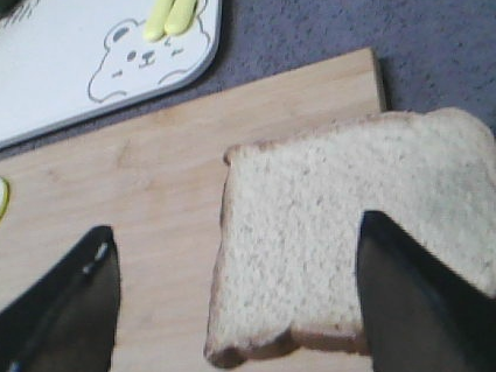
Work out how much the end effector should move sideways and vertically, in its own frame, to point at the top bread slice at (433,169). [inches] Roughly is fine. 3 in right, 2 in down
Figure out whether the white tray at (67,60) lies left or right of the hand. left
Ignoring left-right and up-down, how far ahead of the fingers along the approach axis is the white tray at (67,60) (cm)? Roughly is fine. 40 cm
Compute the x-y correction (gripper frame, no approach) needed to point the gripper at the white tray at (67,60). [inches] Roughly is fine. 6 in left, 3 in down
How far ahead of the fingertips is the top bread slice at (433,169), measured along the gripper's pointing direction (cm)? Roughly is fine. 13 cm
